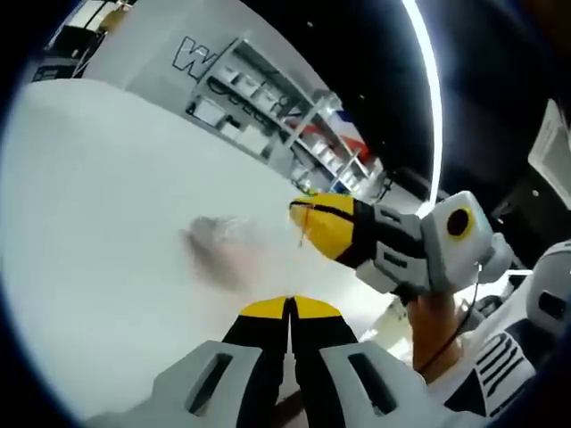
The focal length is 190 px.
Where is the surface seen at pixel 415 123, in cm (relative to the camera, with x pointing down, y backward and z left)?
(-168.2, -262.8, -233.4)

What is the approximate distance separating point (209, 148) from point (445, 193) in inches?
192.00

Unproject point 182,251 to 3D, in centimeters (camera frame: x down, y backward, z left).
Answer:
(3.2, -13.9, 9.0)

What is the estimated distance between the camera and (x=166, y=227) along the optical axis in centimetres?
14.6

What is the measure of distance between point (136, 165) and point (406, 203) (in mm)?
5387

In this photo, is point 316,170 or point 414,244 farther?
point 316,170

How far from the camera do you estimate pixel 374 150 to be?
450.5cm

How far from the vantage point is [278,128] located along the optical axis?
2.94 meters

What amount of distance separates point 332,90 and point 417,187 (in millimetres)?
3292

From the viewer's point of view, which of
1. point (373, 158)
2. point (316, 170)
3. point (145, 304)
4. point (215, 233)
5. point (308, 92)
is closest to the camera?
point (145, 304)

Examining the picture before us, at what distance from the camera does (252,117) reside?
2789mm

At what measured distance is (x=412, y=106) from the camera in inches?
89.91

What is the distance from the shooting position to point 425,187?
3.98m

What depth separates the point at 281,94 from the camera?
274.0cm

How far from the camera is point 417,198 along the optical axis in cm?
420.1

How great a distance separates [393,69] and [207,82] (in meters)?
2.72

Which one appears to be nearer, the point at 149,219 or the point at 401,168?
the point at 149,219
